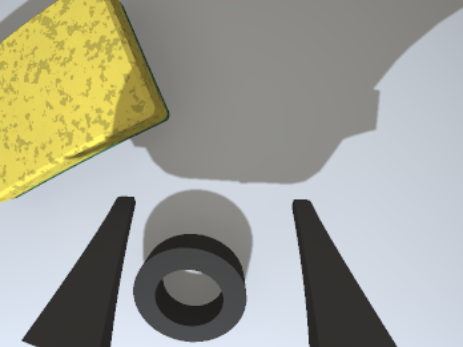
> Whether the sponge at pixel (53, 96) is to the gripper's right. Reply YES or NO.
NO
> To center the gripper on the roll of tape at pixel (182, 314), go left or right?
left
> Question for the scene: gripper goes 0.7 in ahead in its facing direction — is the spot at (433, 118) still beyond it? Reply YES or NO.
YES
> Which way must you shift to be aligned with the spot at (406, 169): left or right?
right
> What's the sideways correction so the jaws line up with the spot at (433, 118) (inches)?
right by 4.9
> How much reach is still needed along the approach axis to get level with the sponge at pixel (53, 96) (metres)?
0.019
